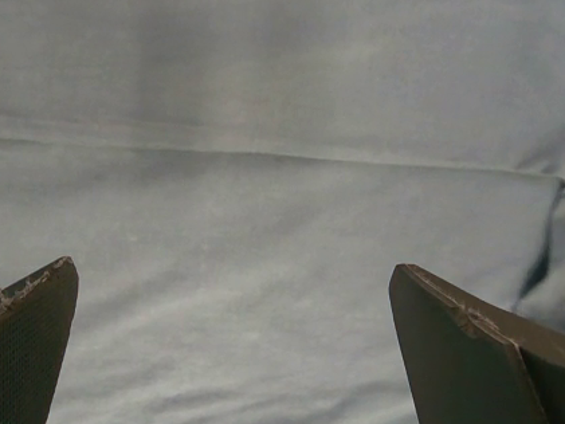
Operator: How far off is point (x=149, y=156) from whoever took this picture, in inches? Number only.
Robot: 8.5
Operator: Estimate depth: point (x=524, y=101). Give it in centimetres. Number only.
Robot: 24.8
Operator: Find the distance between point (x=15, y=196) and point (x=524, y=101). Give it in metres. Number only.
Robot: 0.228
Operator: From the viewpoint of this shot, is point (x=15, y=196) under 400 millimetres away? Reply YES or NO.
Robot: YES
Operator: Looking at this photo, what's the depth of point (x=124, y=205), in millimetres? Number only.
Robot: 221
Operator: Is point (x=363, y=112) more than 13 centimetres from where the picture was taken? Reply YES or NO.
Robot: YES
